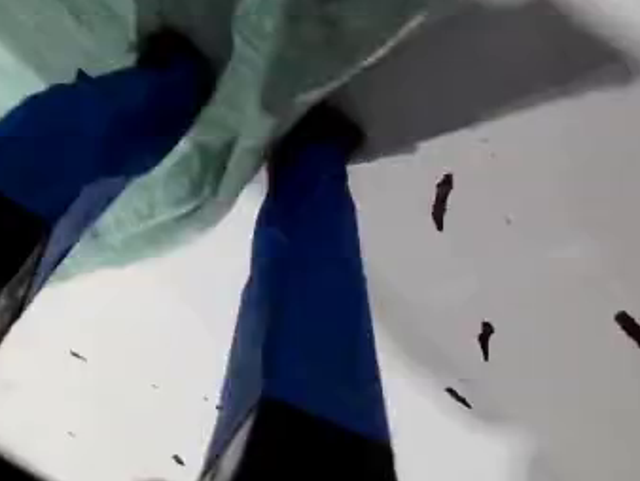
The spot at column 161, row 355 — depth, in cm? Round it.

I'd estimate 20 cm.

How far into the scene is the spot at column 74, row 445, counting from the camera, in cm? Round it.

Somewhere near 24 cm.

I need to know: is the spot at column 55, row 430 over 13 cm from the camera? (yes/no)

Yes.

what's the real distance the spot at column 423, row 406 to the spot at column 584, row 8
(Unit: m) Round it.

Approximately 0.09 m.

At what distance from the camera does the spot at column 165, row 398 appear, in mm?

Its depth is about 210 mm.

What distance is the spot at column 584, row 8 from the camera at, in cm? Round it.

About 11 cm from the camera.

